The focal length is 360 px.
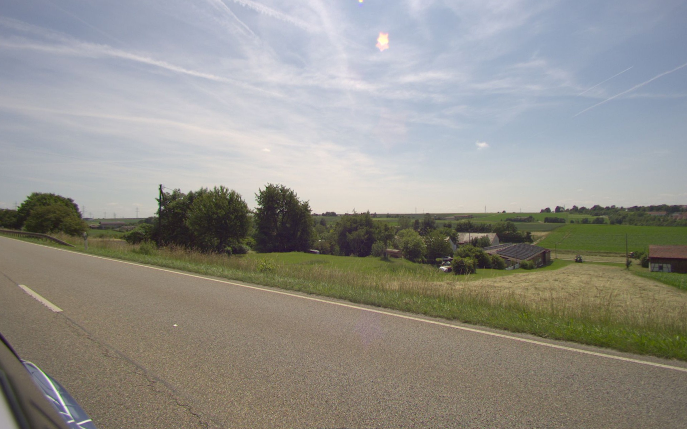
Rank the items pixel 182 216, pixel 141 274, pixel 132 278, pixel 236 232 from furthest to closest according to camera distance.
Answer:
pixel 182 216 > pixel 236 232 > pixel 141 274 > pixel 132 278

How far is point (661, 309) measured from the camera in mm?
23072

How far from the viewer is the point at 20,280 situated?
9.88 metres

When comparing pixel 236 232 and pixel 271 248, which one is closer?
pixel 236 232

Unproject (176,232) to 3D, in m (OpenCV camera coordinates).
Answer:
(-25.33, 3.00, 55.85)

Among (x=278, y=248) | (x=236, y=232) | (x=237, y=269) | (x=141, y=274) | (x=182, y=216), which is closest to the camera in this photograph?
(x=141, y=274)

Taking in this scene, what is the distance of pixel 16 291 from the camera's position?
26.4ft

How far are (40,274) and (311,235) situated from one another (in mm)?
59206

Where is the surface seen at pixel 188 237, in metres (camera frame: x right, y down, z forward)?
(-21.35, 3.31, 50.78)

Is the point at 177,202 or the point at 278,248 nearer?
the point at 177,202

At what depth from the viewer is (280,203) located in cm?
7097

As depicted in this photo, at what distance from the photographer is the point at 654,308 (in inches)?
961

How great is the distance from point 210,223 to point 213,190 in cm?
433

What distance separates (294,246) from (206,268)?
5359 cm

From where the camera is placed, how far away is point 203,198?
5356cm

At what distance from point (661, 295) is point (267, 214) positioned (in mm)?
58573

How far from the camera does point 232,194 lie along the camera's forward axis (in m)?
44.1

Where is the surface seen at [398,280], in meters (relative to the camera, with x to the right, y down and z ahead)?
(5.06, 5.53, 30.01)

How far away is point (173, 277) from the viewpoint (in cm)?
1140

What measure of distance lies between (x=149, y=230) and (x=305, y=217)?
2681 cm

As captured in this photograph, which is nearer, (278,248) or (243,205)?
(243,205)

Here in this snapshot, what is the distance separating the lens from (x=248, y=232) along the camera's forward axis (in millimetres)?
45780

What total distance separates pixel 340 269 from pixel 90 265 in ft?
62.8
